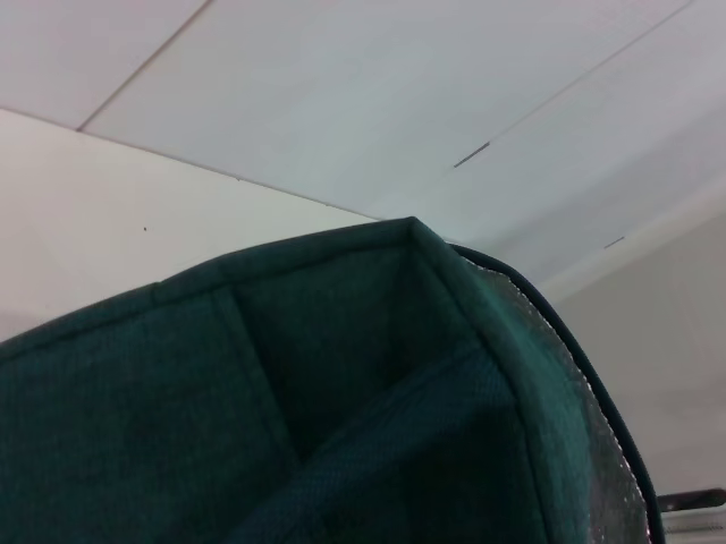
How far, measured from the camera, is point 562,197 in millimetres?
896

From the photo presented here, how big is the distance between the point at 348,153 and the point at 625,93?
0.291m

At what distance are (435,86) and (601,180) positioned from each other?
1.424 feet

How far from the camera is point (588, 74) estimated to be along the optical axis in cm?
61.0

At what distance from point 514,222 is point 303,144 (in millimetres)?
458

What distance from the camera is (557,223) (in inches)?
39.21

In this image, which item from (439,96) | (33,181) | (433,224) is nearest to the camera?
(33,181)

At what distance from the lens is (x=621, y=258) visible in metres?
1.340

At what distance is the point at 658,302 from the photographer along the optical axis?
139.1 centimetres

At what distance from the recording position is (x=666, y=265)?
4.536ft

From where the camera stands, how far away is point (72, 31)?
0.353 meters

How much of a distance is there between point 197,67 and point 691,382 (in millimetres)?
1258

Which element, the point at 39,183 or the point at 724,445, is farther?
the point at 724,445

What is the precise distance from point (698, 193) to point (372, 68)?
83.3 cm

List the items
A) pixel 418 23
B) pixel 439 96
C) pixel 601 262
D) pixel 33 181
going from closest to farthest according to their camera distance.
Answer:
pixel 33 181, pixel 418 23, pixel 439 96, pixel 601 262

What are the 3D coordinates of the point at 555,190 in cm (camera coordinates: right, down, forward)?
(24.7, -10.4, 85.9)

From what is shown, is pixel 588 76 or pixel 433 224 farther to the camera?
pixel 433 224

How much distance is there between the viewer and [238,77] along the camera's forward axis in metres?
0.440

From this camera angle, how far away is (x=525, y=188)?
819 millimetres

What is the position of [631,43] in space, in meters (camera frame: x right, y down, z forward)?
(0.231, -0.195, 0.586)

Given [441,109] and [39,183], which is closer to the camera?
[39,183]

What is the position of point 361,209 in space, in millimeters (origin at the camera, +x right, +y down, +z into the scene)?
(6, -67, 704)

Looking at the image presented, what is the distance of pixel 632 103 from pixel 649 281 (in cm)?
78.6
